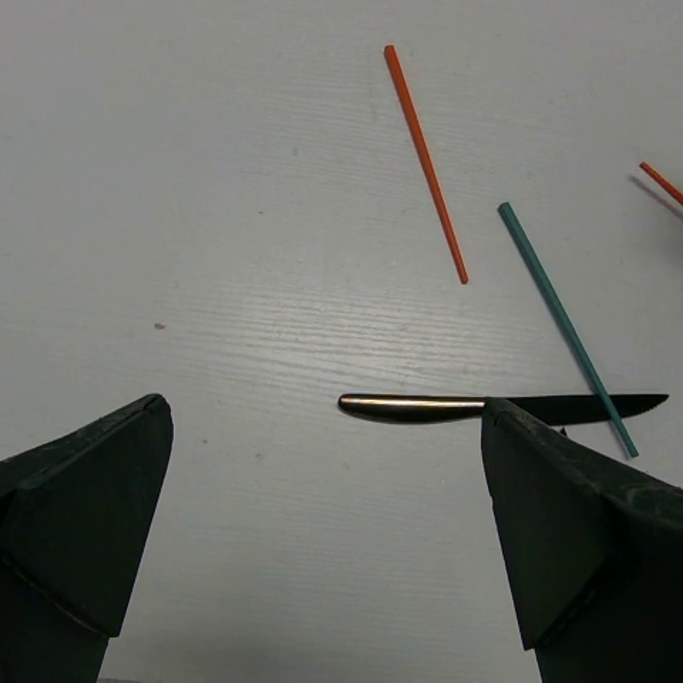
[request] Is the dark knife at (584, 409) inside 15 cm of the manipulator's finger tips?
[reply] nope
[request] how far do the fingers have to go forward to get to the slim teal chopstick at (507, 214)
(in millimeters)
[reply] approximately 236 mm
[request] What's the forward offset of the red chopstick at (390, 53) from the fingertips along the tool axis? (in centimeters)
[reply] approximately 34.6 cm
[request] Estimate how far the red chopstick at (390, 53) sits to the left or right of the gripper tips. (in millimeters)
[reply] right by 37 mm
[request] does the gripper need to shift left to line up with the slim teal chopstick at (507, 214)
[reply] nope
